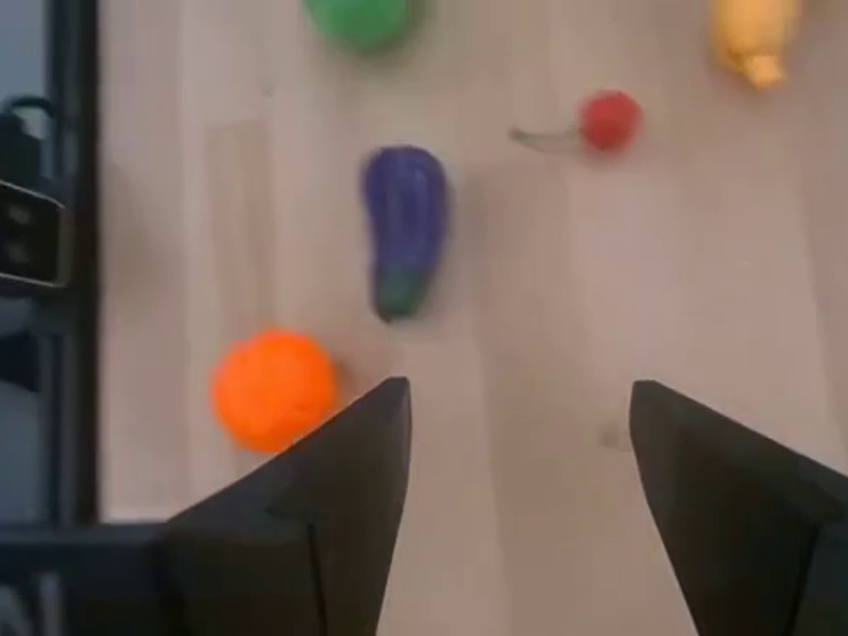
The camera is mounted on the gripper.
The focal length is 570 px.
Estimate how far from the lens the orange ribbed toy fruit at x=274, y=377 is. 22.8 cm
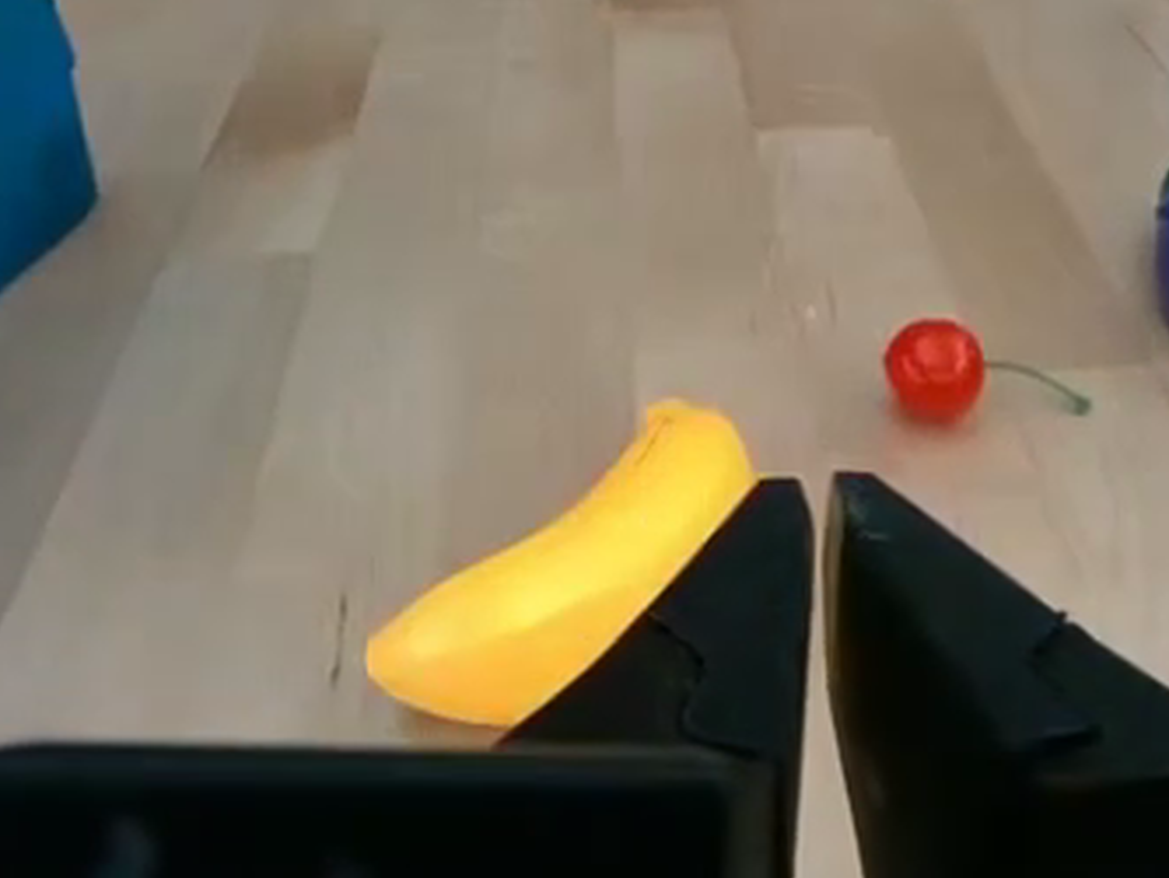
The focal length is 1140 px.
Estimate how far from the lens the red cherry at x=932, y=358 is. 28.0 cm
